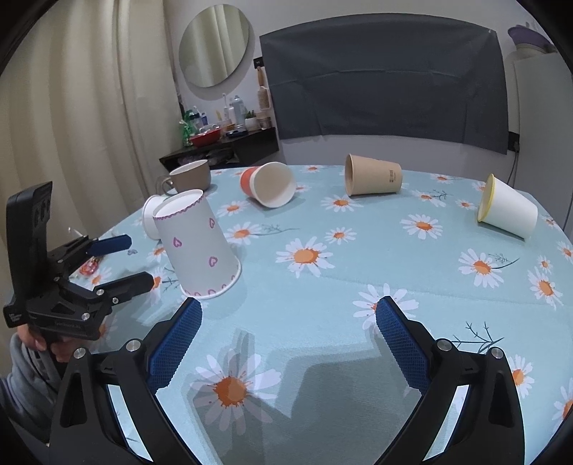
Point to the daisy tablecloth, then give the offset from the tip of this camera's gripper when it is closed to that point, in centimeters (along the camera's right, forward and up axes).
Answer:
(322, 339), offset (2.6, 2.0, -3.9)

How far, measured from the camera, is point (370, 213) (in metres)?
0.290

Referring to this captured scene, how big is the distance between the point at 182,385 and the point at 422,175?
522 mm

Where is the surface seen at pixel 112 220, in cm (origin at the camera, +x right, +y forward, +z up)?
(-96.6, 94.6, 9.6)

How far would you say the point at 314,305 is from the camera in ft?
0.584

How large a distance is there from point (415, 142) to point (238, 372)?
1010 mm

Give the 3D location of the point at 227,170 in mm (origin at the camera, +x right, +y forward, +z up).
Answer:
(-177, 640, 208)

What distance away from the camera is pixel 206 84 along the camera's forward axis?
3.478ft

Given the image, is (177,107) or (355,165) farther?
(177,107)

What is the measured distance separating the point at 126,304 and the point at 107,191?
3.578 ft

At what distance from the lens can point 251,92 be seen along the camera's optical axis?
3.237 feet

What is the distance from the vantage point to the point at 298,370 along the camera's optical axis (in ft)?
0.430

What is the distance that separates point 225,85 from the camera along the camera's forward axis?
101.7 cm

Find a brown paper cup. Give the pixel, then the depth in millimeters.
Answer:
[372, 175], 305 millimeters

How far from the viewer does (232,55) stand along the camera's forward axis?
2.914 ft

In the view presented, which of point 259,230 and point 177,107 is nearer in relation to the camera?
point 259,230

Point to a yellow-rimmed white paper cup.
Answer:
(508, 207)

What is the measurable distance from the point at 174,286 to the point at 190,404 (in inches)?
5.54

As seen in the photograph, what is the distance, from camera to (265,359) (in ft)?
0.464
